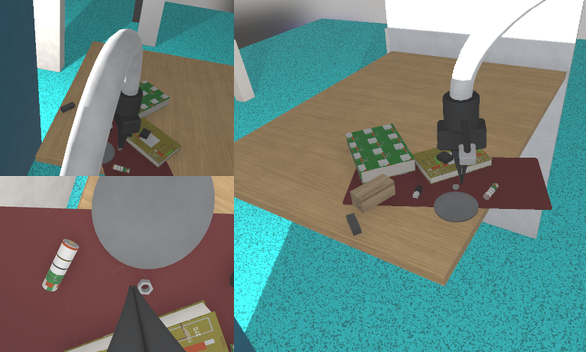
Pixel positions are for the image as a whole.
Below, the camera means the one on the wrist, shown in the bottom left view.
For pointing at the coaster, the required shift in the wrist image is up.
For the fingers to line up with the battery, the hand should shift 6 centimeters to the left.
With respect to the fingers, the nut is located on the right.
Aligning the TCP with the coaster requires a shift to the right.
